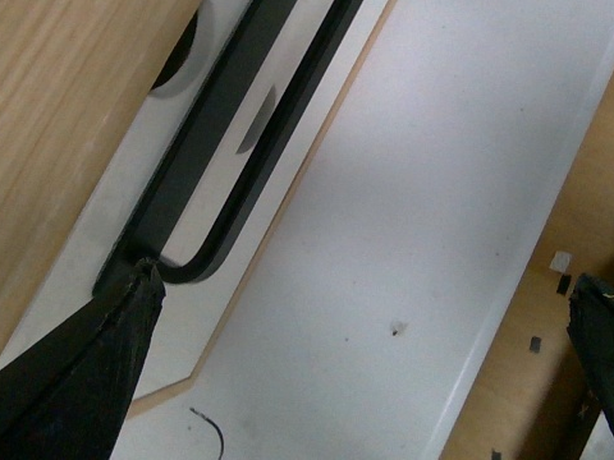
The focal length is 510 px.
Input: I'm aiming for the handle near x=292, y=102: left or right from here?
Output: left
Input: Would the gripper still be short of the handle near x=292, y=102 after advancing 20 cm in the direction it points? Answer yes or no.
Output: No.
